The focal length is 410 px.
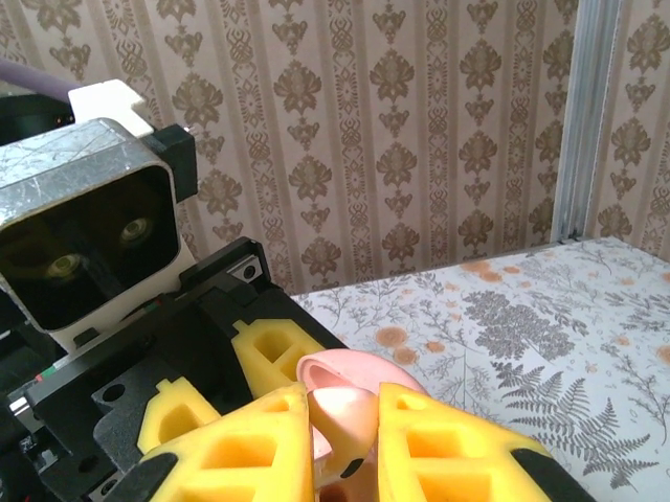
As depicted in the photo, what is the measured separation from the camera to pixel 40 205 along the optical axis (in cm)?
8.0

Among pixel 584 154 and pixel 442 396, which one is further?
pixel 584 154

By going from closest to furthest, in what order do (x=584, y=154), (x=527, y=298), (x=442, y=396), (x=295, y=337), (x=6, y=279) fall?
1. (x=6, y=279)
2. (x=295, y=337)
3. (x=442, y=396)
4. (x=527, y=298)
5. (x=584, y=154)

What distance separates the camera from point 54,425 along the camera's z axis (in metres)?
0.115

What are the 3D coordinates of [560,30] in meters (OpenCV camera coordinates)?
(0.345, -0.341, 0.626)

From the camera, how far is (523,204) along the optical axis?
2.421 ft

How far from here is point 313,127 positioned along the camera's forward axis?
24.18 inches

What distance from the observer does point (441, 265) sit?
0.754m

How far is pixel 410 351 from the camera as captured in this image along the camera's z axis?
1.580 feet

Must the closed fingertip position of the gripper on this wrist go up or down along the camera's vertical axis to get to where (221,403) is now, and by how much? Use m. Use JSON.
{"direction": "down", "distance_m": 0.025}

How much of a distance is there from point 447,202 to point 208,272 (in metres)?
0.606

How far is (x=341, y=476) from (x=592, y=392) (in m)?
0.405

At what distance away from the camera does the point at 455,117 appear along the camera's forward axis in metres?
0.650

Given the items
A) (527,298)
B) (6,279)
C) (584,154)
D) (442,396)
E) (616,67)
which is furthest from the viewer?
(584,154)

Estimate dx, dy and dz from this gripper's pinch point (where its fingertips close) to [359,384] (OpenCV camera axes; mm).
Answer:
(4, -3, 7)

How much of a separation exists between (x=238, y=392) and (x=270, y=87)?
516mm

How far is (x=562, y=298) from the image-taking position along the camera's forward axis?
0.542m

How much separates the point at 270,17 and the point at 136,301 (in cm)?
52.5

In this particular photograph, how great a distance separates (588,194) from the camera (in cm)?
71.7

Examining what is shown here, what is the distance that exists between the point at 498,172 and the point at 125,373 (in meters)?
0.697

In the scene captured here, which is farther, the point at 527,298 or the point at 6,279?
the point at 527,298

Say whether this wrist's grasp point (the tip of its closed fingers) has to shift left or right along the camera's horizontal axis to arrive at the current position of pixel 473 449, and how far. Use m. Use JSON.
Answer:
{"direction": "right", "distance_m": 0.021}

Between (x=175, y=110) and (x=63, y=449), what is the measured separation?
0.531 metres

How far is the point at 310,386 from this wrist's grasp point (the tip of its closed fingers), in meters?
0.019

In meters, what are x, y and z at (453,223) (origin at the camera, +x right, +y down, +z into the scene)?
(0.205, -0.049, 0.726)

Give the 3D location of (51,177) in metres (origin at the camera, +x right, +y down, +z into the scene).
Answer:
(-0.060, -0.015, 0.085)

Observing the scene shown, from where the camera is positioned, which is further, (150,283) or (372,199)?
(372,199)
